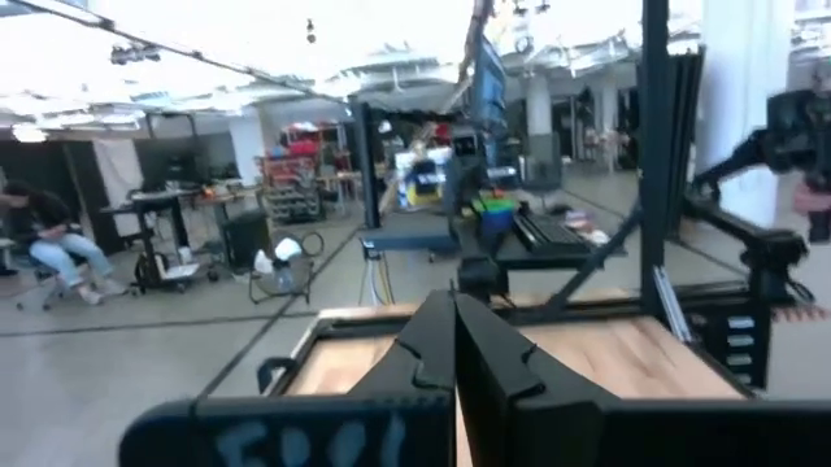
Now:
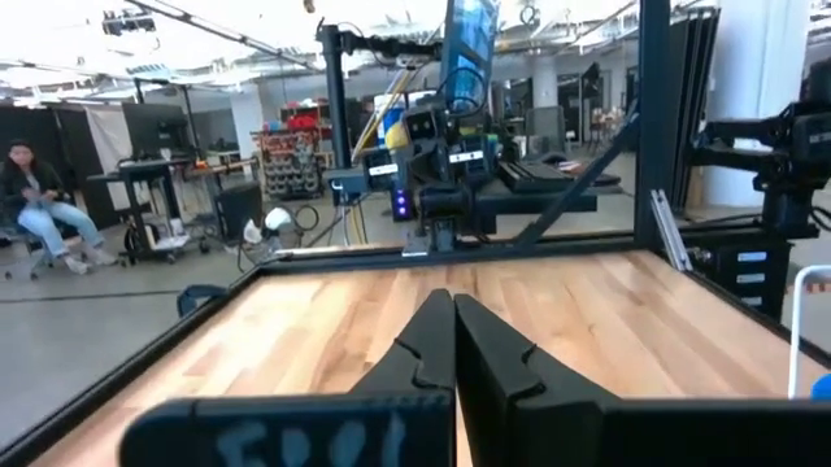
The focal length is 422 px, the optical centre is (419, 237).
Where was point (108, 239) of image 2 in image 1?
[116, 267]
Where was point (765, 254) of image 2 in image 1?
[751, 319]
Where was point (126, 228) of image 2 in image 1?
[136, 258]
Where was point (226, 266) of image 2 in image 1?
[237, 296]
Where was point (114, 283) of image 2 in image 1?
[126, 314]
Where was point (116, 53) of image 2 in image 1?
[120, 81]
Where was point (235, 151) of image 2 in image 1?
[236, 175]
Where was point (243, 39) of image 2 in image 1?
[249, 71]
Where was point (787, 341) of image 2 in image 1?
hidden
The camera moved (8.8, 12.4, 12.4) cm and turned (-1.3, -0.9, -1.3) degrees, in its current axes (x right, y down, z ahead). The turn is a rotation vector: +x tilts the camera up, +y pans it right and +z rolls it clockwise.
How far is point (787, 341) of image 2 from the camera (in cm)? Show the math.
In image 1: hidden, so can't triangulate
Estimated depth ≈ 36.1 cm
